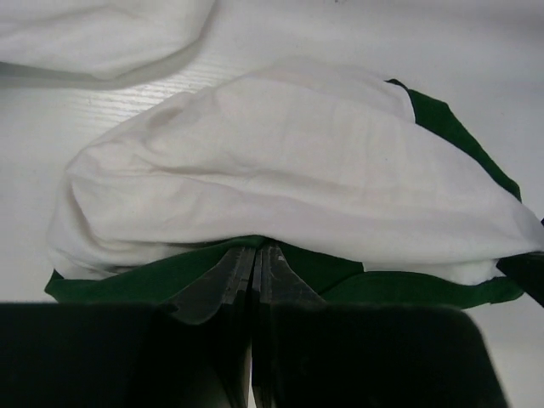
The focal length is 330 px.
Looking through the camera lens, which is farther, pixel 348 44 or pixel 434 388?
pixel 348 44

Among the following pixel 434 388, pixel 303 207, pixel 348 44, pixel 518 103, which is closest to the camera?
pixel 434 388

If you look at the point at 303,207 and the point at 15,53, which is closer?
the point at 303,207

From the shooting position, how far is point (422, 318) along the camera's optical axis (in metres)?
0.033

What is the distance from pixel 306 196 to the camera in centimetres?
17.5

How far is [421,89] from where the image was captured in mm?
279

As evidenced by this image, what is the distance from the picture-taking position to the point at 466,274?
0.193 meters

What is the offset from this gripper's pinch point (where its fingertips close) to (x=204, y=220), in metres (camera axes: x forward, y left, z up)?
(0.014, 0.026, 0.011)

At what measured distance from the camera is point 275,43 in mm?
256

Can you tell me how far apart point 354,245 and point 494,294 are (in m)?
0.115

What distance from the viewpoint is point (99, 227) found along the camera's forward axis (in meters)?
0.167

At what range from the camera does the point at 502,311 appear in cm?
30.4

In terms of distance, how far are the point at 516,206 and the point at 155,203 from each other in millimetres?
199

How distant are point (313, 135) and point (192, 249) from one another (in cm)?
8.9

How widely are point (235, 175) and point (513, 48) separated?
0.291 meters

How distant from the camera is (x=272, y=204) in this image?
168mm

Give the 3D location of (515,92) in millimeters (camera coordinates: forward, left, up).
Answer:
(295, -222, 105)

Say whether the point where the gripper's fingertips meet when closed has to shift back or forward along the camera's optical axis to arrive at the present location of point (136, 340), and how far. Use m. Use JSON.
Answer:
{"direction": "back", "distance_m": 0.117}

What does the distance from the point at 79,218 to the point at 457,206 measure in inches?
8.09

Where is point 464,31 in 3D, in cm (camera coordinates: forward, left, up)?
(28.3, -16.9, 15.4)

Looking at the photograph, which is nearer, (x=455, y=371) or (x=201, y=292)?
(x=455, y=371)

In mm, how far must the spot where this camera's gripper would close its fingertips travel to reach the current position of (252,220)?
16

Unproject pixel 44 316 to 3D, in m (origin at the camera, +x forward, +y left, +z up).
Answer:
(0.033, 0.022, -0.011)

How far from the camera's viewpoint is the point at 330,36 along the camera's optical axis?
0.863 ft

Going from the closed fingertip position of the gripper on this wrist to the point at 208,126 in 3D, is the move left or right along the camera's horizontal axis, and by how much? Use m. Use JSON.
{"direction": "left", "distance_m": 0.027}

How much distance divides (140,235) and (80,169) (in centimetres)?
4.9

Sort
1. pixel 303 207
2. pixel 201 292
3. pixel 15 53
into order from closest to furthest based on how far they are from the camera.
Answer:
pixel 201 292 → pixel 303 207 → pixel 15 53
